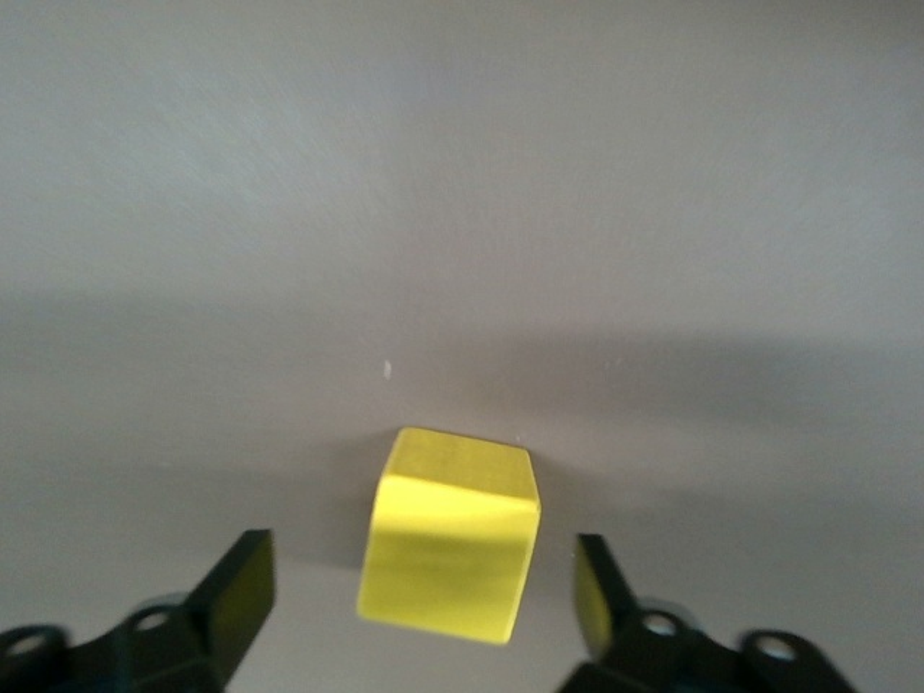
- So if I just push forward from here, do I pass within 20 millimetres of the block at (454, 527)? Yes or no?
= Yes.
